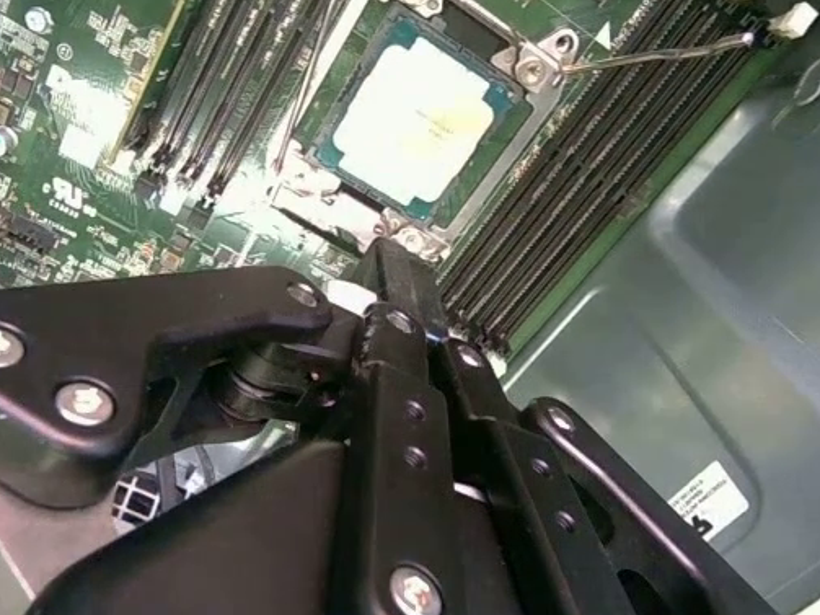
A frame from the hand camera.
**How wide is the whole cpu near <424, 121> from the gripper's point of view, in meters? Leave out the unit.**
0.057

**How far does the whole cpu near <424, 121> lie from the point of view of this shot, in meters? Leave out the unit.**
0.216

